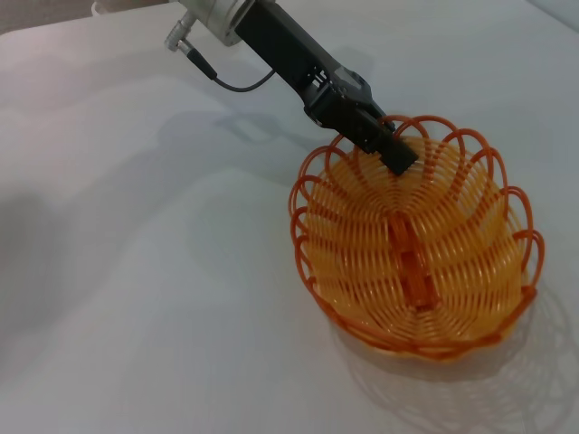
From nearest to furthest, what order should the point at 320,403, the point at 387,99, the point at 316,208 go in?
the point at 320,403 → the point at 316,208 → the point at 387,99

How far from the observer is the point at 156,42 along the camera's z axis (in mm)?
581

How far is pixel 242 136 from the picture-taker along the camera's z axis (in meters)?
0.44

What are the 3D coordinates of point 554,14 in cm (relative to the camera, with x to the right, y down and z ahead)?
(26.3, -20.8, 56.2)

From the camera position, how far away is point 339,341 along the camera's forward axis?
0.30 meters

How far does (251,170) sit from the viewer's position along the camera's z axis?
1.350 feet

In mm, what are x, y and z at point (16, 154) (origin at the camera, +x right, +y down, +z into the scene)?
(-226, -52, 449)

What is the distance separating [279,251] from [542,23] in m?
0.39

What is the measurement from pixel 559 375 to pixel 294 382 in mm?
132

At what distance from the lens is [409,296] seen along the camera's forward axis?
0.32 m

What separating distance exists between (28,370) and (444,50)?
0.44 m

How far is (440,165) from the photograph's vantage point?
0.36 m

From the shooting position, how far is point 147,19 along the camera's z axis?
2.058 feet

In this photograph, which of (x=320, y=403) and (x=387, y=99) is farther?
(x=387, y=99)

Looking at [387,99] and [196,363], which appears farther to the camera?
[387,99]

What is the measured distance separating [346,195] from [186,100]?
0.669ft

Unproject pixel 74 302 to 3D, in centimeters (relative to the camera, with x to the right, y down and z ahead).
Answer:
(-13.2, 5.0, 32.9)

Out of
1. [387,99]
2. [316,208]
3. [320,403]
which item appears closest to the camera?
[320,403]

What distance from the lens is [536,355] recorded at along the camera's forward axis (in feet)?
0.93

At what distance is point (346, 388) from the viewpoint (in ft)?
0.91

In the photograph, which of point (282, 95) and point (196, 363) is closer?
point (196, 363)

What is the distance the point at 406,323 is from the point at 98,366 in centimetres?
16.8

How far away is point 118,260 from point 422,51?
344mm
